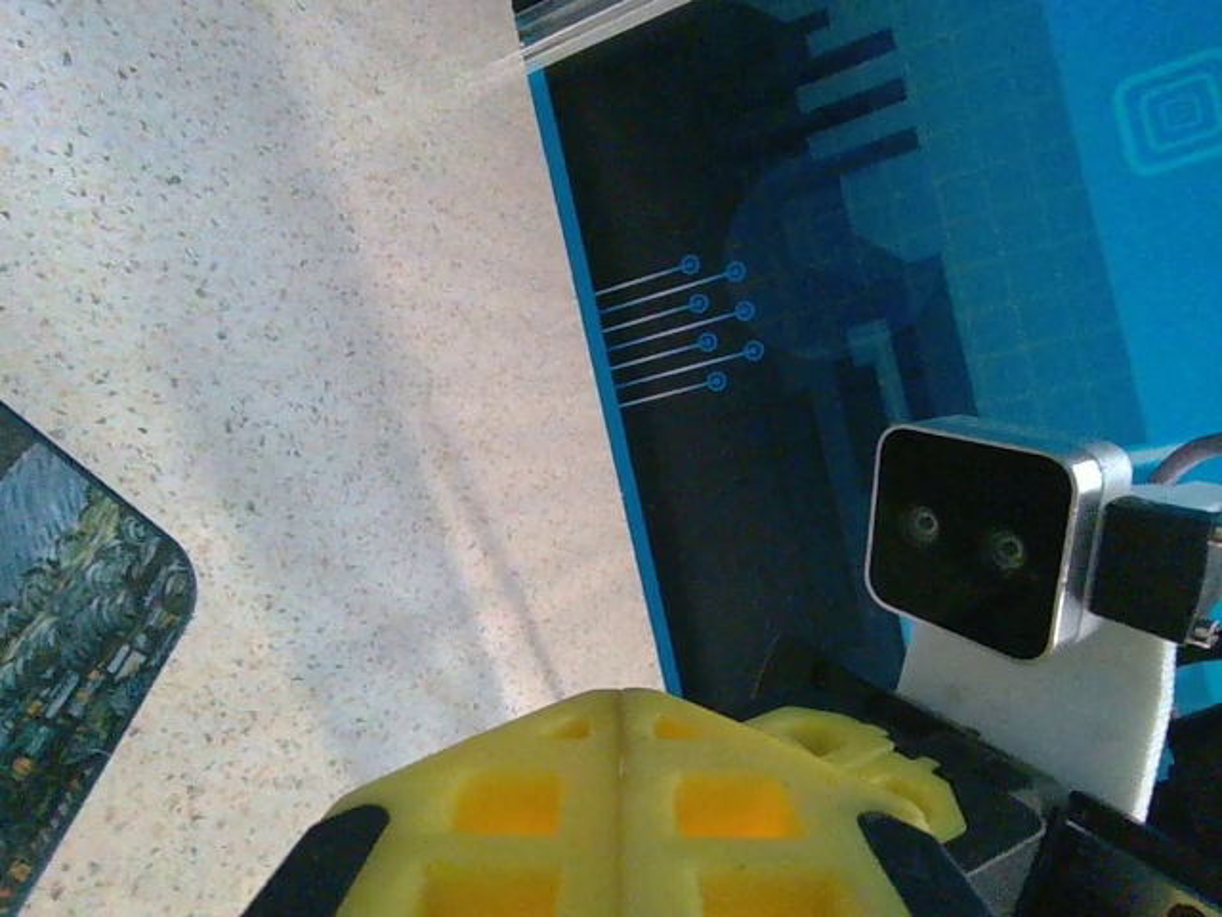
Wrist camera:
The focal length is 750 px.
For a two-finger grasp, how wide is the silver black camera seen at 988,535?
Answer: The width across the silver black camera seen at 988,535 works out to 1.7 inches.
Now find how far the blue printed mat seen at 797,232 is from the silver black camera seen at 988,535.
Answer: In the real scene, the silver black camera seen at 988,535 and the blue printed mat seen at 797,232 are separated by 22.1 inches, point to point.
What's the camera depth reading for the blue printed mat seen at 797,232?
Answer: The depth of the blue printed mat seen at 797,232 is 25.7 inches.
